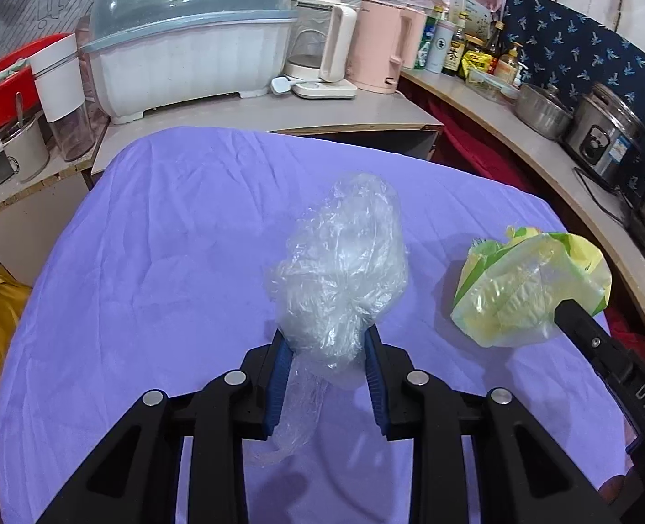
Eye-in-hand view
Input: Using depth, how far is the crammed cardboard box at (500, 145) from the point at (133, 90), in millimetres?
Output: no crammed cardboard box in view
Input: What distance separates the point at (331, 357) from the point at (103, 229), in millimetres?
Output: 240
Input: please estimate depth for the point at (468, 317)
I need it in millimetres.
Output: 168
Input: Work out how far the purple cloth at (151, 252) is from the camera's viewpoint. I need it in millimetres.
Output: 200
